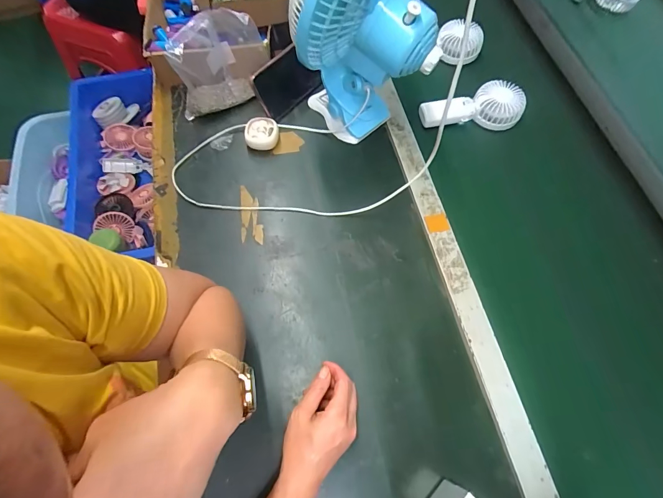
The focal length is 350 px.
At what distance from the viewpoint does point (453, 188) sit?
2.168ft

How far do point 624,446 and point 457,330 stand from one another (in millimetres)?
402

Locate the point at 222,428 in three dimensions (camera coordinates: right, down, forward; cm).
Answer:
(-7.0, 11.6, 22.8)

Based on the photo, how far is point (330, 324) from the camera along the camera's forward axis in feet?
1.571

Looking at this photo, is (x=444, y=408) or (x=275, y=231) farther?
(x=275, y=231)

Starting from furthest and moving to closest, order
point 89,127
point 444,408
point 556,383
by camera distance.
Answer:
point 89,127
point 556,383
point 444,408

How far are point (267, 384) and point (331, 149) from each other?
0.385 metres

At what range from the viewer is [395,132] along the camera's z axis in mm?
619

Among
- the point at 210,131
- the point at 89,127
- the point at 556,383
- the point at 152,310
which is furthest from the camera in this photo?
the point at 89,127

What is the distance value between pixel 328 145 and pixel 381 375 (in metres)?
0.377

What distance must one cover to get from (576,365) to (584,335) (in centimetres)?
6.0

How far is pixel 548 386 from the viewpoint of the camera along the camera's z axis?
67.3cm

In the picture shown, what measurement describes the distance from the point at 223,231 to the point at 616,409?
73.5cm

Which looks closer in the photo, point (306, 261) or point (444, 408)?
point (444, 408)

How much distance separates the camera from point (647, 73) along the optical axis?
2.591 ft

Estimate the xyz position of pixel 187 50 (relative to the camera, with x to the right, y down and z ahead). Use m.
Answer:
(-0.234, -0.323, 0.571)

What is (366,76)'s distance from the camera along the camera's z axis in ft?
1.668

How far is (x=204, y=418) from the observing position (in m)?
0.220

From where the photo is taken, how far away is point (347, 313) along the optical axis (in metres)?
0.486

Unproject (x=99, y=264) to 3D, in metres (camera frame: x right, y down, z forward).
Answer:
(-0.176, 0.012, 0.268)

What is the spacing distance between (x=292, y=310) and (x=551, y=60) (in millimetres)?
850

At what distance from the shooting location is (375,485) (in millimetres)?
408

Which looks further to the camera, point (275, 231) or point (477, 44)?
point (477, 44)
